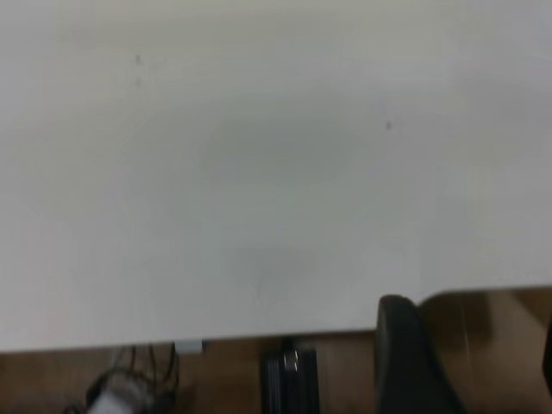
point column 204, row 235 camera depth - 15.7 inches
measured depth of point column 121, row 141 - 16.3 inches
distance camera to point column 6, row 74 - 16.5 inches
